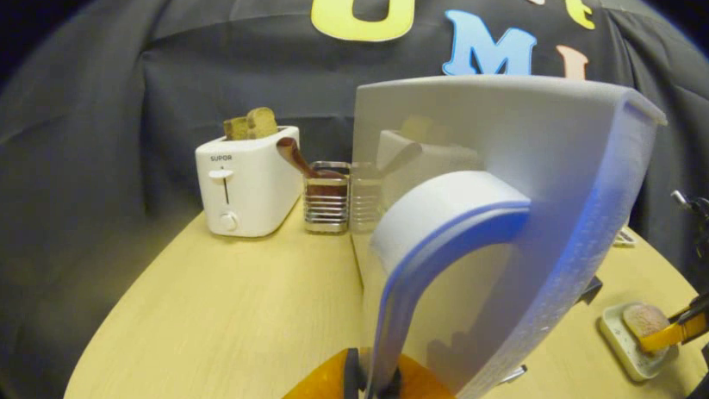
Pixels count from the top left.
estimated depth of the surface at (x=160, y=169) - 73.5 cm
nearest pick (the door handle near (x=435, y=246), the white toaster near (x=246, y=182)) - the door handle
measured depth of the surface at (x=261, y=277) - 34.4 cm
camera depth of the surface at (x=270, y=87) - 73.4 cm
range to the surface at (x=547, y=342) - 23.1 cm
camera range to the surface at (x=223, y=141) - 43.6 cm
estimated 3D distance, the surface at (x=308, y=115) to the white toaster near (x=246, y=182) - 47.2 cm
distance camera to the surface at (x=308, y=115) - 79.1 cm
